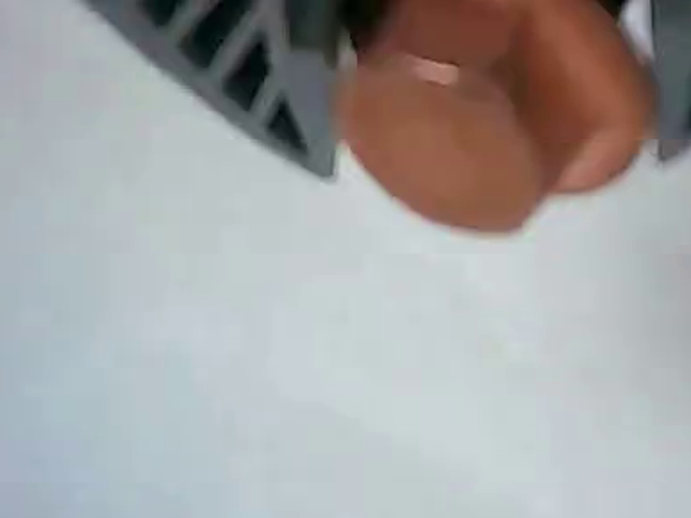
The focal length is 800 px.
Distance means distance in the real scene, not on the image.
what is distance between the spot at pixel (218, 436) and the spot at pixel (191, 327) -> Roughly 1.1 inches in a straight line.
what is distance between the spot at pixel (552, 467) and the white sheet located at (302, 508) -> Roughly 2.4 inches in a straight line.
what is distance between the spot at pixel (81, 511) and the spot at pixel (333, 309) -> Roughly 3.1 inches in a straight line.
